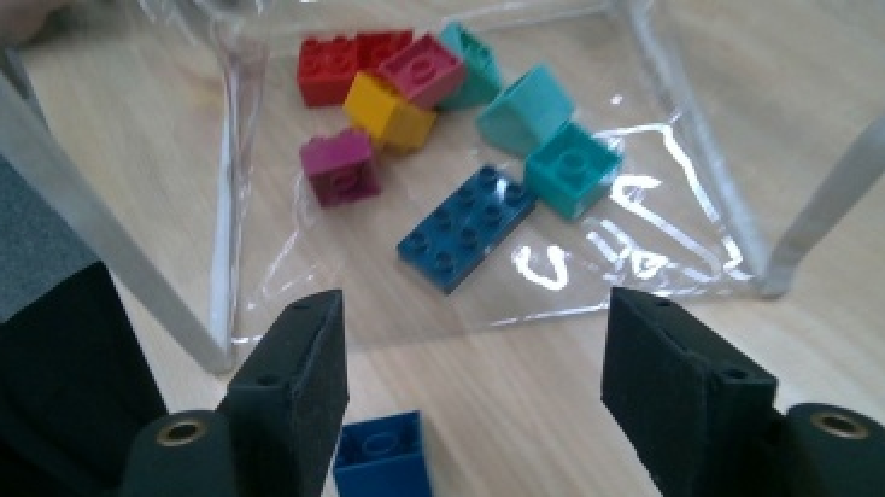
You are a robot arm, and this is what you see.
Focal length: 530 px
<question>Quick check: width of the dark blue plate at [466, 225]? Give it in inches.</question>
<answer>About 1.2 inches.</answer>
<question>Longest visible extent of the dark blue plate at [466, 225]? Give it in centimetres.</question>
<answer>About 6.1 centimetres.</answer>
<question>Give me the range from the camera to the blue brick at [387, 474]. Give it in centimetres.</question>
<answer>About 17.5 centimetres.</answer>
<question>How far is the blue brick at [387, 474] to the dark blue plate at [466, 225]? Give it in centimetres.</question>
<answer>About 11.3 centimetres.</answer>
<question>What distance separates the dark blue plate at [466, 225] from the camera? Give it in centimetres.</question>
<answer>About 23.6 centimetres.</answer>
